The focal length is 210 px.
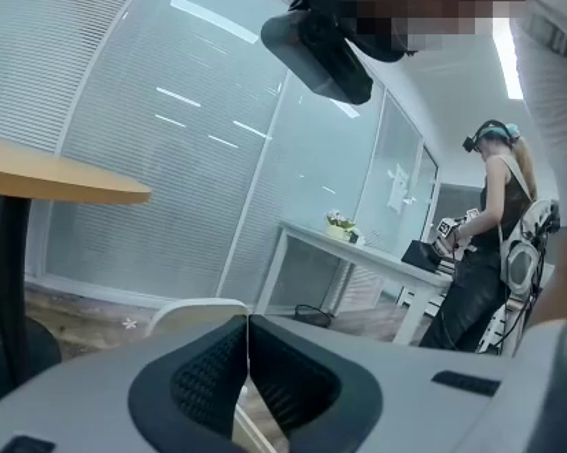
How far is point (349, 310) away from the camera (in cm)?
221.8

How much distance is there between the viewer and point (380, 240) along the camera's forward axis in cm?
225.5

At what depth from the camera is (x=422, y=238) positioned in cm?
306.4

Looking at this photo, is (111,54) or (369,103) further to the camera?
(369,103)

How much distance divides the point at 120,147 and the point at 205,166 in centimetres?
46.5

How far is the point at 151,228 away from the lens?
98.0 centimetres

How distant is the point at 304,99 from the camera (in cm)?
130.8

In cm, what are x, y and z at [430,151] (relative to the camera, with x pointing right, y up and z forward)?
(218.2, 105.9, 270.2)

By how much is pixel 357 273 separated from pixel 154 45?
96.11 inches

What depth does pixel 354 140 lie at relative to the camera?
1.67 meters

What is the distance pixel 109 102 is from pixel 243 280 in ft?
4.39

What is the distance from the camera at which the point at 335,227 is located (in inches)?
53.10

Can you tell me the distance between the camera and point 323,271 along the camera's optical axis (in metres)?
1.79

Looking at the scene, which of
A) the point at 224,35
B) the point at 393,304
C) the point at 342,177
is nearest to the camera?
the point at 224,35

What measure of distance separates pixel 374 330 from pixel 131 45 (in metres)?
2.92

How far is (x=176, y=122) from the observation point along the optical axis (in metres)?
0.92

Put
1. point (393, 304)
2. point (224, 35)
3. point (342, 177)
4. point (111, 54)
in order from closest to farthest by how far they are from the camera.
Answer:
point (111, 54), point (224, 35), point (342, 177), point (393, 304)

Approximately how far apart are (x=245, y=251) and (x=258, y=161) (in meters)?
0.59

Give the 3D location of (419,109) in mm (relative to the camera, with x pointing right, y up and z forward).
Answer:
(1826, 1491, 2314)

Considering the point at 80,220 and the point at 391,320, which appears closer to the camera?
the point at 80,220

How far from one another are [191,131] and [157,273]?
843mm

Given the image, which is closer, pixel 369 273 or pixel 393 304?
pixel 369 273

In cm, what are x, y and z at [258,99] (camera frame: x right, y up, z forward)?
(-13.1, 78.0, 113.9)
